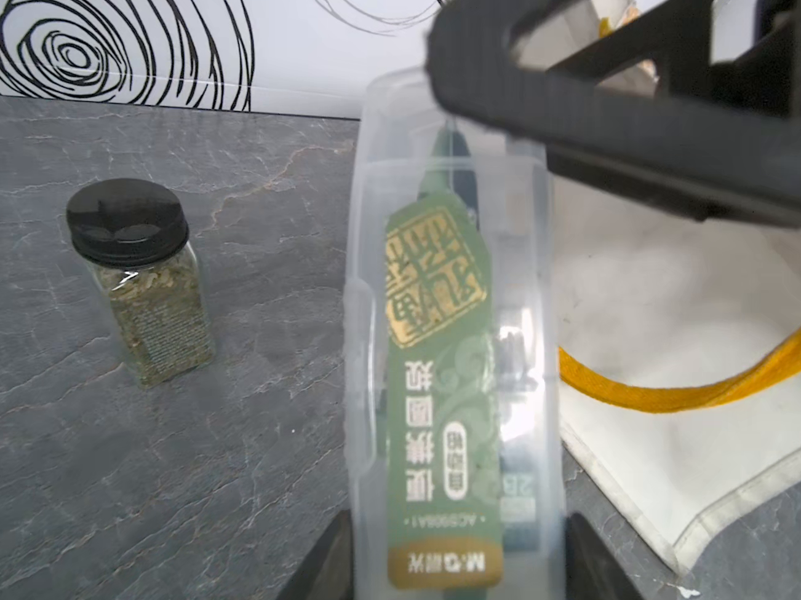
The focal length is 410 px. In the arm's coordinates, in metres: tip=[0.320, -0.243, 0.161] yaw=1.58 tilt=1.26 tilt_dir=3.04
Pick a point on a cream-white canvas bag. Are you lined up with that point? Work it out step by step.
Cream-white canvas bag: pixel (673, 315)
Where the gripper would land, going straight down: (462, 526)
Error right in the image ≈ 0.165 m
Error up in the image ≈ 0.150 m
Image right, in the arm's axes = (cos(yaw), sin(yaw)) = (cos(1.58), sin(1.58)) = (-0.009, 1.000)
Image up, in the arm's axes = (-sin(yaw), cos(yaw)) = (-1.000, -0.009)
Move = error right · image right + error up · image up = 0.165 · (-0.009, 1.000) + 0.150 · (-1.000, -0.009) = (-0.151, 0.164) m
Goal = tip + move = (0.320, -0.243) + (-0.151, 0.164) = (0.169, -0.079) m
Distance to move = √((-0.151)² + 0.164²) = 0.223 m
Lined up (within 0.02 m)? 0.223 ≥ 0.02, so no
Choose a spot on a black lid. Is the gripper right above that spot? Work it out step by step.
Black lid: pixel (129, 221)
Where the gripper would land, going straight down: (462, 526)
Error right in the image ≈ -0.135 m
Error up in the image ≈ 0.115 m
Image right, in the arm's axes = (cos(yaw), sin(yaw)) = (cos(1.58), sin(1.58)) = (-0.009, 1.000)
Image up, in the arm's axes = (-sin(yaw), cos(yaw)) = (-1.000, -0.009)
Move = error right · image right + error up · image up = -0.135 · (-0.009, 1.000) + 0.115 · (-1.000, -0.009) = (-0.114, -0.136) m
Goal = tip + move = (0.320, -0.243) + (-0.114, -0.136) = (0.206, -0.379) m
Distance to move = √((-0.114)² + (-0.136)²) = 0.177 m
Lined up (within 0.02 m)? 0.177 ≥ 0.02, so no
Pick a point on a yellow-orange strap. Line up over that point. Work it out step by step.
Yellow-orange strap: pixel (769, 383)
Where the gripper would land, going straight down: (462, 526)
Error right in the image ≈ 0.154 m
Error up in the image ≈ 0.075 m
Image right, in the arm's axes = (cos(yaw), sin(yaw)) = (cos(1.58), sin(1.58)) = (-0.009, 1.000)
Image up, in the arm's axes = (-sin(yaw), cos(yaw)) = (-1.000, -0.009)
Move = error right · image right + error up · image up = 0.154 · (-0.009, 1.000) + 0.075 · (-1.000, -0.009) = (-0.076, 0.153) m
Goal = tip + move = (0.320, -0.243) + (-0.076, 0.153) = (0.244, -0.090) m
Distance to move = √((-0.076)² + 0.153²) = 0.171 m
Lined up already (within 0.02 m)? 0.171 ≥ 0.02, so no
